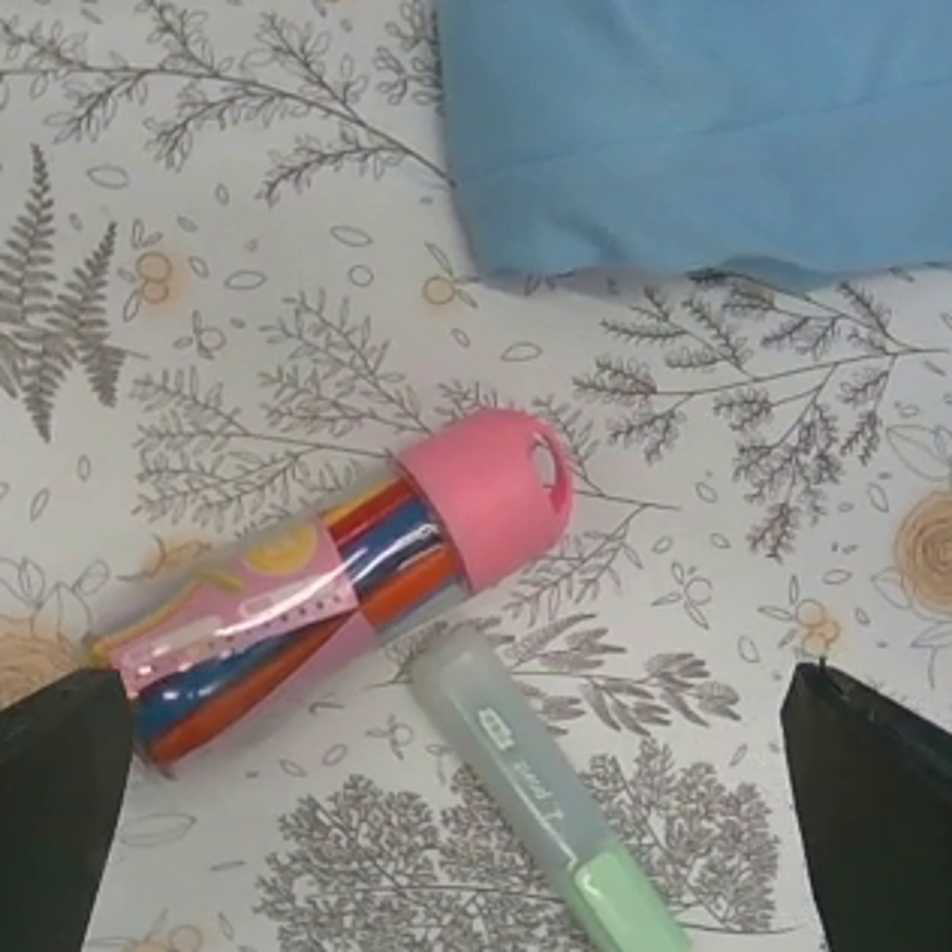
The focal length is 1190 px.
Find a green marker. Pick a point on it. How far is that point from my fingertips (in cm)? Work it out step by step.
Where the fingertips would meet: at (454, 693), depth ≈ 14.9 cm
Green marker: at (480, 709), depth ≈ 32.6 cm
Ahead = object depth - fingertip depth = 32.6 - 14.9 = 17.7 cm
Right of the fingertips ≈ 0.6 cm
Down from the fingertips ≈ 2.7 cm
Distance = √(ahead² + right² + down²) = √(17.7² + 0.6² + 2.7²) = 17.9 cm
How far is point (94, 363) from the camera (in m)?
0.32
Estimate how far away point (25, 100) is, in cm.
31.3
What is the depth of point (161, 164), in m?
0.32
